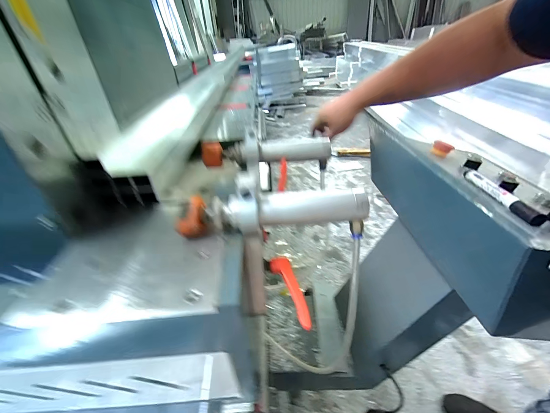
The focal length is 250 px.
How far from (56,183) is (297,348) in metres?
0.59

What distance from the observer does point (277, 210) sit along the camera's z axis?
0.884 feet

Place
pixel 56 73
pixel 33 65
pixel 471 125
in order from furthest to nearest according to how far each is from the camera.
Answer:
1. pixel 471 125
2. pixel 56 73
3. pixel 33 65

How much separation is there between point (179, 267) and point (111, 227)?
119 millimetres

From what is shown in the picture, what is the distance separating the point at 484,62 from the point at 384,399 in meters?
1.04

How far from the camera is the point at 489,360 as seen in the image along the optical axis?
0.96m

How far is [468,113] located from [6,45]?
2.59 meters

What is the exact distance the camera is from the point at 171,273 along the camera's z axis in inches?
9.67

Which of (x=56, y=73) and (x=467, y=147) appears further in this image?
(x=467, y=147)

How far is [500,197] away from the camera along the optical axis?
1.126 ft

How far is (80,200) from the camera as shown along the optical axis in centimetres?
29.4

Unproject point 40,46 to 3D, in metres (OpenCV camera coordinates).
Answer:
(-0.243, -0.166, 0.256)

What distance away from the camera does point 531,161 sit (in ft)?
6.40

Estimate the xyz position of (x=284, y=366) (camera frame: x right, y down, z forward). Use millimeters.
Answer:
(22, 370, 571)

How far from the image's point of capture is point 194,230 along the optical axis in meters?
0.27

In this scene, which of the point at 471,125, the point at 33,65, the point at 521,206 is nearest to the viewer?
the point at 33,65

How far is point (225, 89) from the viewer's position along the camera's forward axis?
99.7 centimetres

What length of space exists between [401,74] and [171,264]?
454 millimetres

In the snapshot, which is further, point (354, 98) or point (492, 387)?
point (492, 387)

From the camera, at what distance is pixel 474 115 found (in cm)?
198.8

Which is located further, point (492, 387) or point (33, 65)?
point (492, 387)

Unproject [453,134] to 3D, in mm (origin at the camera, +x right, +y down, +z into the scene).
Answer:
(1479, -596, 2044)

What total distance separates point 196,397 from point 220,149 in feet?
1.42
